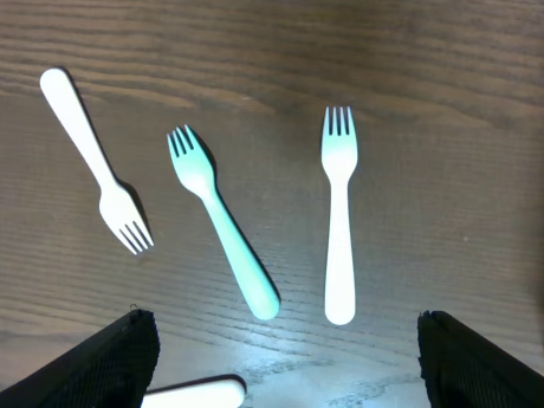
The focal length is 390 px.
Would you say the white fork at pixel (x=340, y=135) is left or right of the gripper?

right

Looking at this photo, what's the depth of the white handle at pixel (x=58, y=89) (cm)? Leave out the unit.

29.8

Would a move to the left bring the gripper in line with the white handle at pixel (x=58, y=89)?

yes

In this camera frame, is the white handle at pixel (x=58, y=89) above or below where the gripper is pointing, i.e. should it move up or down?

up

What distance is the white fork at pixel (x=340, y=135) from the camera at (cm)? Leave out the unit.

27.8

